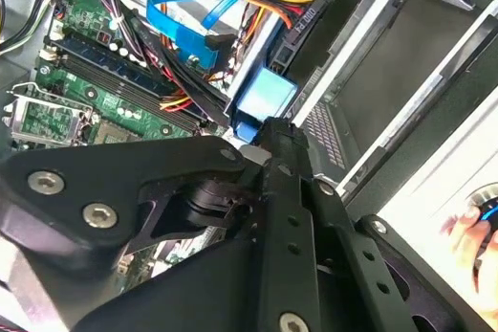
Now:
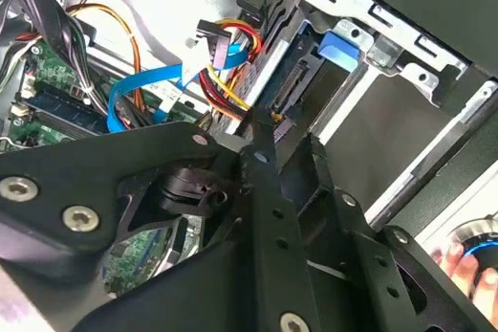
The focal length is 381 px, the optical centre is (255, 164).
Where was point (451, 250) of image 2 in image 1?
[467, 213]
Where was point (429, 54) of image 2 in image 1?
out of view
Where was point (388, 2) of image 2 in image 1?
out of view
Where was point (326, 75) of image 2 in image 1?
out of view
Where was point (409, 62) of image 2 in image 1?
out of view
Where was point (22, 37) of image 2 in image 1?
out of view
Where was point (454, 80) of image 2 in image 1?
out of view
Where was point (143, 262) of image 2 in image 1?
hidden
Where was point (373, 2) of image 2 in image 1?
out of view
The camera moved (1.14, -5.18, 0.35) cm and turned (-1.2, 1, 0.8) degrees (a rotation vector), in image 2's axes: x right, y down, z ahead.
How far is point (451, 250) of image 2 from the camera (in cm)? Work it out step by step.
In image 1: (467, 213)
Lens distortion: small
Corrected for the turn = (467, 213) rotated by (1.2, -1, -0.8) degrees = (458, 202)
Parallax in y = 202 - 250 = -48 px
Pixels from centre = 202 - 164 = 38 px
Depth = (focal length × move down - pixels from centre × move ahead) / parallax = (381 × (-5.18) - 38 × 0.35) / (-48) = (-1973.58 - 13.3) / (-48) = -1986.88 / (-48) = 41.4 cm
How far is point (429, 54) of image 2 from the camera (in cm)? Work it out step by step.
In image 1: out of view, so can't triangulate
Depth ≈ 14.4 cm
